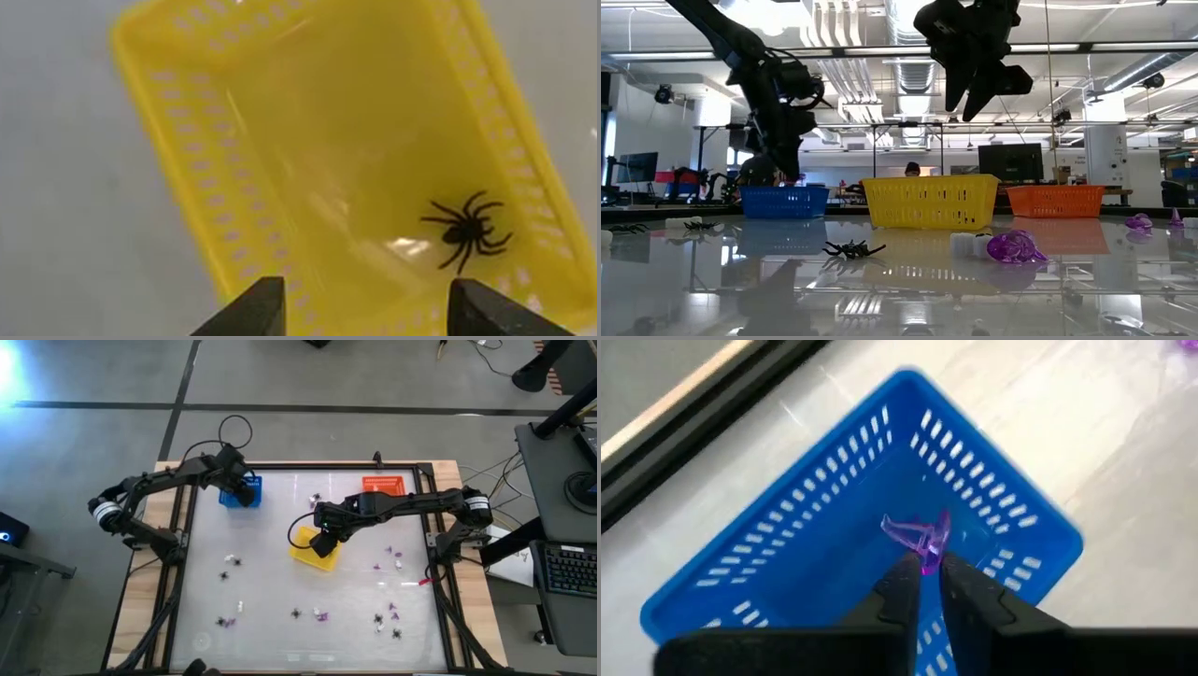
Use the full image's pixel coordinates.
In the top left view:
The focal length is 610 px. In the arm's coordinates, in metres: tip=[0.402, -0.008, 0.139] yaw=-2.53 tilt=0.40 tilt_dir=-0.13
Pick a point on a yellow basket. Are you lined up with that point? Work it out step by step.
Yellow basket: pixel (199, 47)
Where the gripper would land: (455, 228)
Gap right in the image ≈ -0.095 m
Gap up in the image ≈ 0.069 m
Image right, in the arm's axes = (cos(yaw), sin(yaw)) = (cos(-2.53), sin(-2.53)) = (-0.819, -0.574)
Image up, in the arm's axes = (-sin(yaw), cos(yaw)) = (0.574, -0.819)
Move = gap right * image right + gap up * image up = -0.095 * (-0.819, -0.574) + 0.069 * (0.574, -0.819) = (0.117, -0.002) m
Goal = tip + move = (0.402, -0.008) + (0.117, -0.002) = (0.519, -0.010) m
Length of the move = sqrt(0.117^2 + (-0.002)^2) = 0.117 m
Lined up (within 0.02 m)? 0.117 >= 0.02, so no
